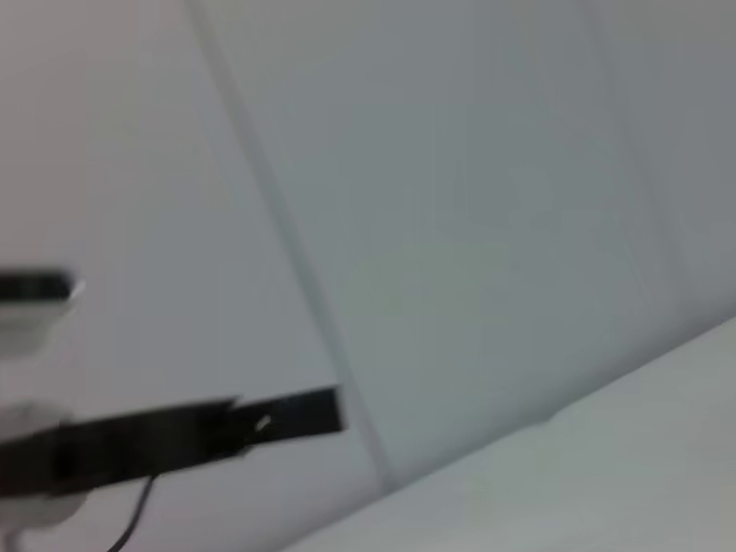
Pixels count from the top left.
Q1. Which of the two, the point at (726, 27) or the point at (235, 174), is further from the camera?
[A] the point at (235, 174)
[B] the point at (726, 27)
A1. [B]

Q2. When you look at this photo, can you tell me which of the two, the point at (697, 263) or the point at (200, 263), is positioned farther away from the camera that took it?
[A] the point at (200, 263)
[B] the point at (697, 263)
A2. [B]

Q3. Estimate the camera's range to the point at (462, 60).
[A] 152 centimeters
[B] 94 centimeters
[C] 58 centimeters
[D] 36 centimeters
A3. [B]

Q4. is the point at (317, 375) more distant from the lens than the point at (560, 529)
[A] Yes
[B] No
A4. [A]

